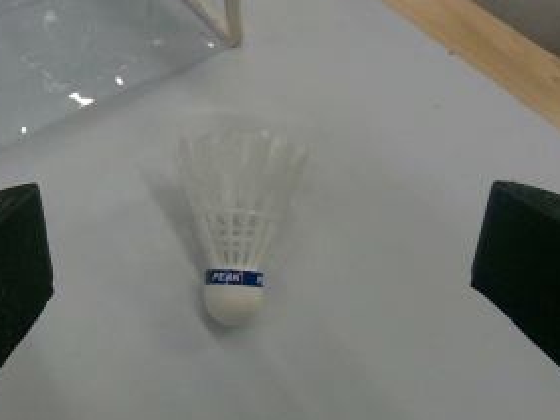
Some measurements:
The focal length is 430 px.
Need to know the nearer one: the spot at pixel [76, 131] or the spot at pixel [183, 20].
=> spot at pixel [76, 131]
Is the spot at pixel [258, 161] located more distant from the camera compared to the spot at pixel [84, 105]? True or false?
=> false
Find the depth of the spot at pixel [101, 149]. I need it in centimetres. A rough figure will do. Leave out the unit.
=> 23
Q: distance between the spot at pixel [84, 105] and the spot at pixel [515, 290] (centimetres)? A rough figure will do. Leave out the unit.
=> 23
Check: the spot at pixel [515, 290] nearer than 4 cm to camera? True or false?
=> false
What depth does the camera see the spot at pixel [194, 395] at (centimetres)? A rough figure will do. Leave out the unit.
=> 18
